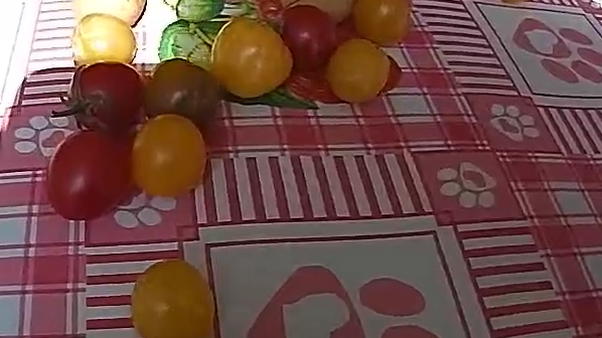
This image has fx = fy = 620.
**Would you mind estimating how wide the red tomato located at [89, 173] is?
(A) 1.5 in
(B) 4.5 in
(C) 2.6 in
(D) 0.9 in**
D

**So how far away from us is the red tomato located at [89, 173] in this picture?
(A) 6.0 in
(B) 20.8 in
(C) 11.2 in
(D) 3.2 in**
A

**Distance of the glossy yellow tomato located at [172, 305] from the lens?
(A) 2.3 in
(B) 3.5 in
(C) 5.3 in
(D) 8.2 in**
C

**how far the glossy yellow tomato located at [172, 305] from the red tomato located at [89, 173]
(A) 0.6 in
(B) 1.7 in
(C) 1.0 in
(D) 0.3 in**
B

